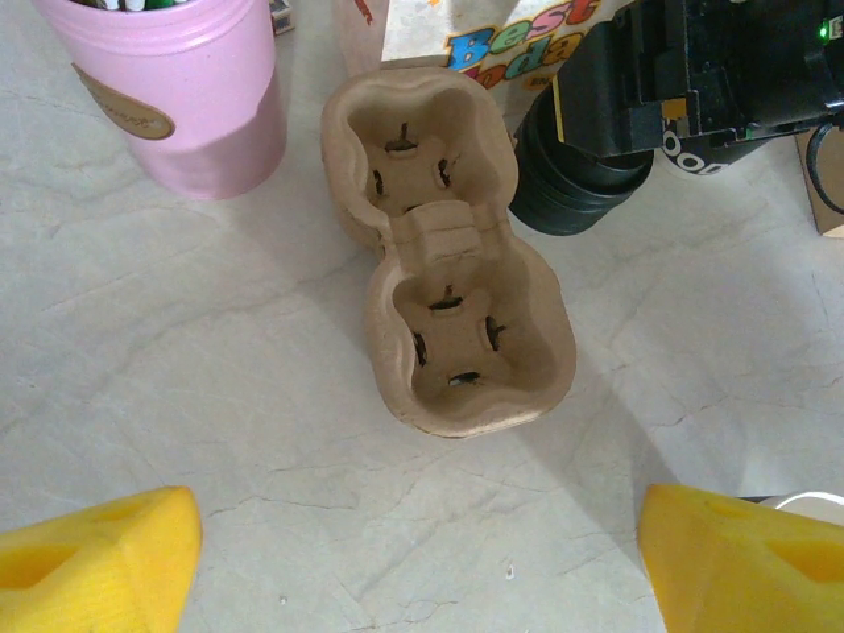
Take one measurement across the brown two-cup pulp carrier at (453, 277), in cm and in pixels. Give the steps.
Real size ≈ 21.4 cm
Opposite edges: (402, 71), (492, 430)
Size in the image = √((492 − 402)² + (430 − 71)²) = 370 px
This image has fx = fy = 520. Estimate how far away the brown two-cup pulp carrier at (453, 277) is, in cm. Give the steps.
Depth = focal length × real size ÷ size in the image = 520 × 21.4 ÷ 370 = 30.1 cm
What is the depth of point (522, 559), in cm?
32.2
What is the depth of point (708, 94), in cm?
22.2
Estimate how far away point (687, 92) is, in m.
0.22
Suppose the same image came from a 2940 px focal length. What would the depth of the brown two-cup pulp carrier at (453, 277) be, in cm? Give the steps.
Depth = focal length × real size ÷ size in the image = 2940 × 21.4 ÷ 370 = 170.0 cm
